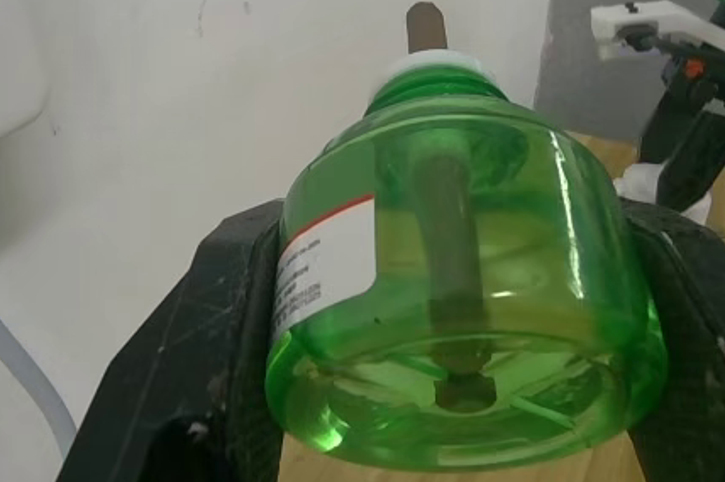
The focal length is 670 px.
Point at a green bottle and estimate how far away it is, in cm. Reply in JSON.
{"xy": [464, 320], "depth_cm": 6.2}
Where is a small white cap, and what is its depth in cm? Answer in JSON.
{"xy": [431, 58], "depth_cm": 9.8}
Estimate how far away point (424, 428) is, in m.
0.08
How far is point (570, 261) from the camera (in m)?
0.07
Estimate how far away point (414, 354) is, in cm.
6.4
